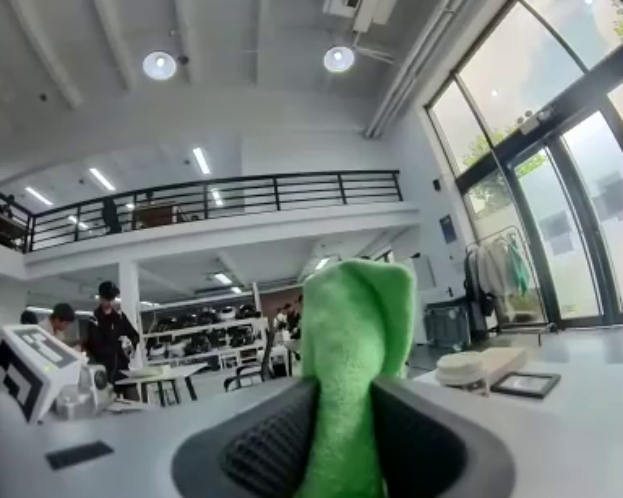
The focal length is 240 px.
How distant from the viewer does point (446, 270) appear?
390.5cm

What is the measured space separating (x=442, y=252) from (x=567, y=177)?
7.767 feet

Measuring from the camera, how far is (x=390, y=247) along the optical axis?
19.062ft

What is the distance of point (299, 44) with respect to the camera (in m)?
4.010

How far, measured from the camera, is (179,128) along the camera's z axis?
4.664 metres

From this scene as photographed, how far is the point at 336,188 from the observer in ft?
15.478

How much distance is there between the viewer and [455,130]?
11.933ft

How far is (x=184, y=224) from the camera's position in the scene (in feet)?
12.515

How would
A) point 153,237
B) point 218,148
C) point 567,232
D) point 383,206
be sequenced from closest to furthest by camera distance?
point 567,232, point 153,237, point 383,206, point 218,148

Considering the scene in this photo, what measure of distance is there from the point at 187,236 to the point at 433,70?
5.060 m

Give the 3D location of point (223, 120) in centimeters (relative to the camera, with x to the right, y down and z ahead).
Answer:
(-191.6, -269.3, 479.7)

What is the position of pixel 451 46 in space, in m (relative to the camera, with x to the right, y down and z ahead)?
(2.155, -3.352, 2.899)

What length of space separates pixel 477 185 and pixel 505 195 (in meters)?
0.557

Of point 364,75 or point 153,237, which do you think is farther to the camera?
point 364,75

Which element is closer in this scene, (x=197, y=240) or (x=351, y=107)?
(x=197, y=240)

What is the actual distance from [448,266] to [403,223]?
123.0 cm

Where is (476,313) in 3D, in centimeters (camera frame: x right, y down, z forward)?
(250.0, 100.2, 315.5)

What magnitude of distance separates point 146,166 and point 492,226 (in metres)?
7.910

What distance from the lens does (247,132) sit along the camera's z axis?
4889mm

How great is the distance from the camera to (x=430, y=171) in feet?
13.257

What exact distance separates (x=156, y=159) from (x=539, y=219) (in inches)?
314.70

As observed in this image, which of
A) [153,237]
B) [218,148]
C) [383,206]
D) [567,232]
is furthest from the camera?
[218,148]

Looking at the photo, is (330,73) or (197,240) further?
(330,73)
